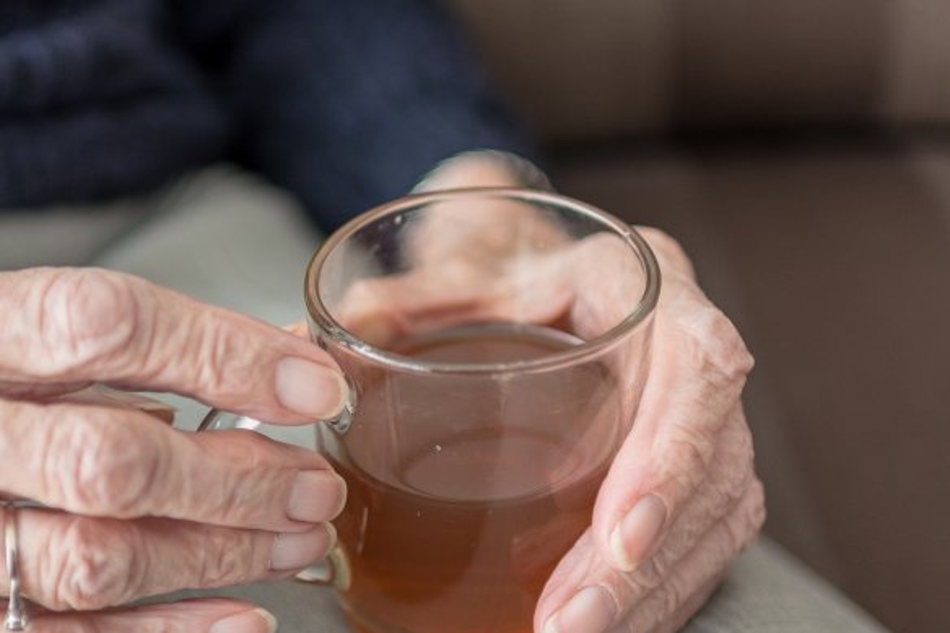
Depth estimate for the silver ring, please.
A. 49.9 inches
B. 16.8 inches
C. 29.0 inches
B

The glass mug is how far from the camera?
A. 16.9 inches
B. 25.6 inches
A

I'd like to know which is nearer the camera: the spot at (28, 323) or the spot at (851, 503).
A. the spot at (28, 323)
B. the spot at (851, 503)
A

